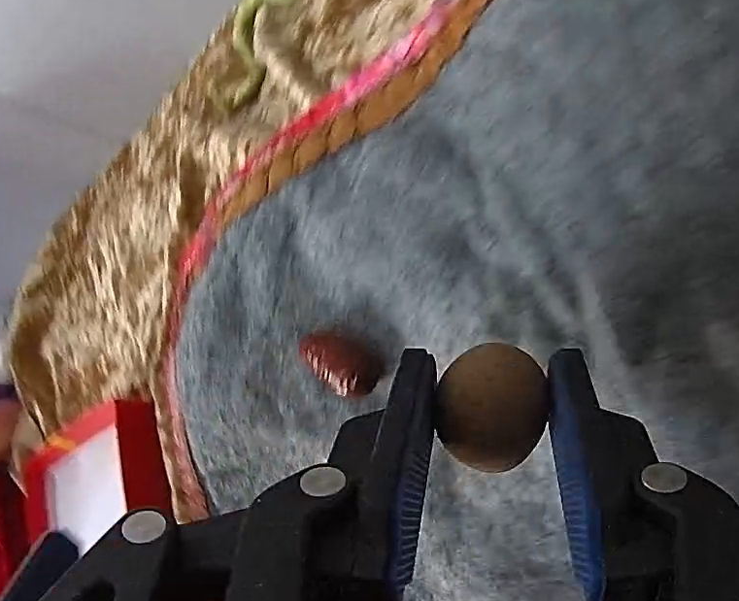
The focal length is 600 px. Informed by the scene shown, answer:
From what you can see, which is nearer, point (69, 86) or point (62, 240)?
point (69, 86)

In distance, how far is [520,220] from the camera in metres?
0.142

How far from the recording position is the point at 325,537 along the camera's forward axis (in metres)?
0.077

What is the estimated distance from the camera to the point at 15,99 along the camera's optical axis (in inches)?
13.61

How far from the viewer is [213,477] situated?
0.250m

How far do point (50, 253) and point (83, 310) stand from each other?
82mm

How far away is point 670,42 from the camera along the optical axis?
11.1 centimetres

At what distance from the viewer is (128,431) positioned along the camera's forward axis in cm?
29.2

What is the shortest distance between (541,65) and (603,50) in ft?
0.054

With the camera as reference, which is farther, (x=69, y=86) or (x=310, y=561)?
(x=69, y=86)

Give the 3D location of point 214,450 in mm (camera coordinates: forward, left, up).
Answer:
(247, 68, -65)

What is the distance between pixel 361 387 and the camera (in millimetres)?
189

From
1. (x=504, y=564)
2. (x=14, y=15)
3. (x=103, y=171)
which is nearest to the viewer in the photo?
(x=504, y=564)

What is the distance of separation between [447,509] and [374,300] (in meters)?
0.067

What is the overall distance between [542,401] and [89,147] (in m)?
0.409

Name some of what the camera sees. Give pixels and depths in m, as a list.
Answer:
- small round brown fruit [491, 420]: 0.106 m
- red date [334, 364]: 0.192 m

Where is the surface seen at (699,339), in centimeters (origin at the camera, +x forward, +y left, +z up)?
(11.3, -6.9, -1.0)

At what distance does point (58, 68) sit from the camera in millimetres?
328
